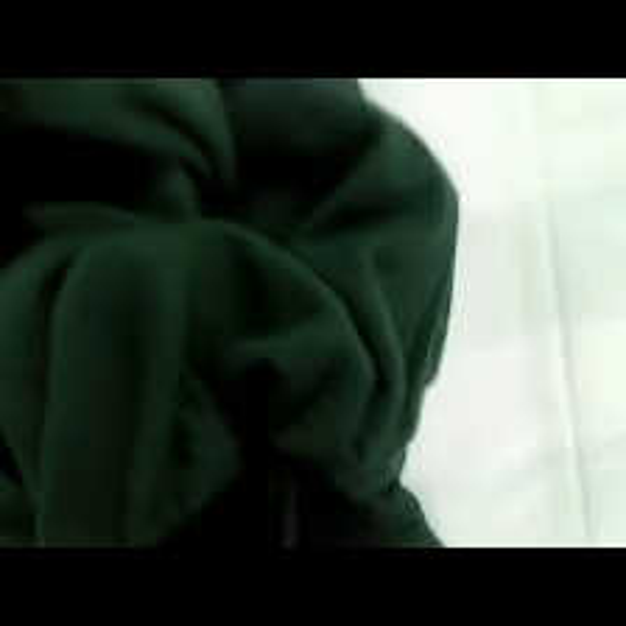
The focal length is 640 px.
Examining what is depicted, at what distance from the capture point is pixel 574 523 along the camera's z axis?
0.776ft

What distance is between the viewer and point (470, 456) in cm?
23.0

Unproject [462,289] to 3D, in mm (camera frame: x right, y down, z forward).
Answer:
(65, -20, 219)

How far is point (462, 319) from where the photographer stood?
22.1cm

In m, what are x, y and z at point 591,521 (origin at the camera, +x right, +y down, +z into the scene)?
(0.117, 0.064, 0.237)

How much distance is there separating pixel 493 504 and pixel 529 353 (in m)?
0.06

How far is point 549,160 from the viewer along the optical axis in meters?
0.21

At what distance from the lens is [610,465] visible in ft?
0.77

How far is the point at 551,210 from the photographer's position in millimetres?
217

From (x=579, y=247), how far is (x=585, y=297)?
0.058 feet

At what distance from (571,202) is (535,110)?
33 mm

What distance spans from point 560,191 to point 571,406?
0.08 m

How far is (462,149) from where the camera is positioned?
211 mm

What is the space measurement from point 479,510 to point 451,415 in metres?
0.04

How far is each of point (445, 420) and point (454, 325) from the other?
34mm

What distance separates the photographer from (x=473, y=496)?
232mm

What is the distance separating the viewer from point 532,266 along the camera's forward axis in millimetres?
220

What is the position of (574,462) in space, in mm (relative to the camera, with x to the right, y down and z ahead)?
(110, 42, 233)
